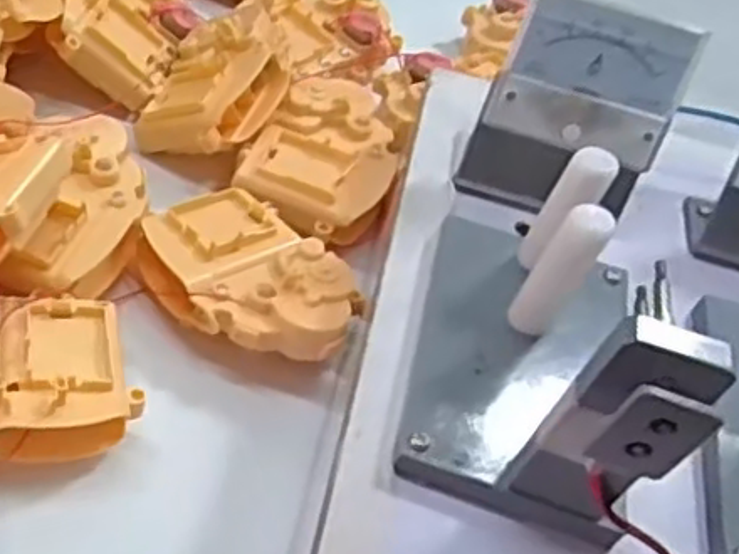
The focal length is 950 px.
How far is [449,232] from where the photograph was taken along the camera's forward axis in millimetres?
397

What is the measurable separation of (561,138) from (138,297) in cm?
18.5

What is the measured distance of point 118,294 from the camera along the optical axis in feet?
1.370

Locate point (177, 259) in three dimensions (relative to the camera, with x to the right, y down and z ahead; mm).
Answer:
(-82, -8, 402)

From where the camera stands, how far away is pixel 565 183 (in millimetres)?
361

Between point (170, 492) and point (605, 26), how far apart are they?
0.245 m

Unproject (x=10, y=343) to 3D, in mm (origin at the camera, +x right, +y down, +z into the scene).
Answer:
(-137, 26, 348)

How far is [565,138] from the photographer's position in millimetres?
404

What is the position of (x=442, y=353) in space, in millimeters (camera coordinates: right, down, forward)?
(23, 27, 349)

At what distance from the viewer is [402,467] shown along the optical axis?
31.5 cm

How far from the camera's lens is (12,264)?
0.374 m

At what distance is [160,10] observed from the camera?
51.9 cm

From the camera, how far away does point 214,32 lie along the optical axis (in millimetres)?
508

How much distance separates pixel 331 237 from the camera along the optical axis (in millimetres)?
462

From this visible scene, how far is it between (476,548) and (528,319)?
88 mm

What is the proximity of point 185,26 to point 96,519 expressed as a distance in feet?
0.950

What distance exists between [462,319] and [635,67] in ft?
0.410
